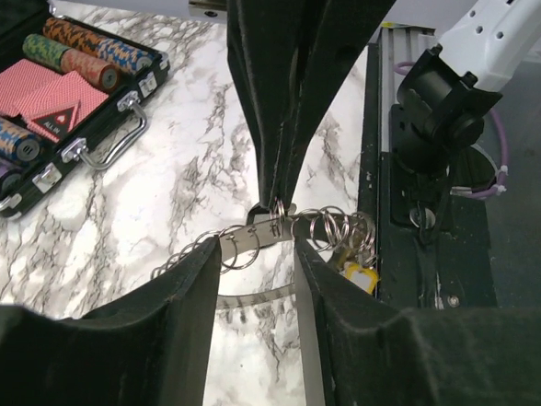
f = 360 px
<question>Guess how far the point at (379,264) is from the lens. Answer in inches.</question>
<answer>15.5</answer>
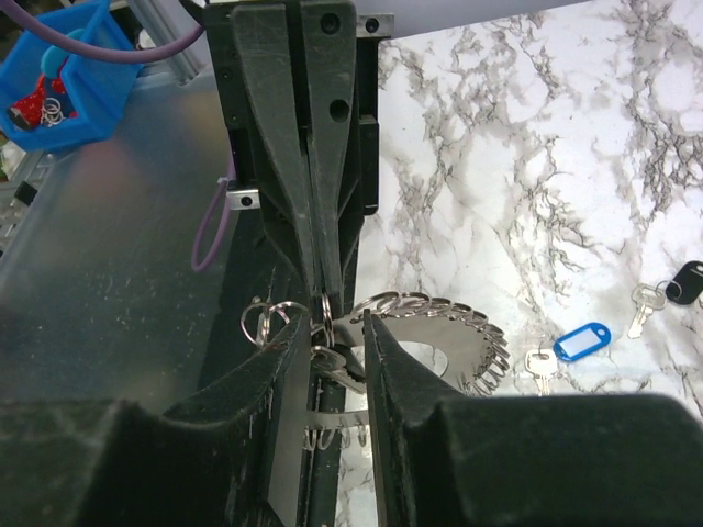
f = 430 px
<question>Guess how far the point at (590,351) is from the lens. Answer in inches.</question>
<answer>13.9</answer>
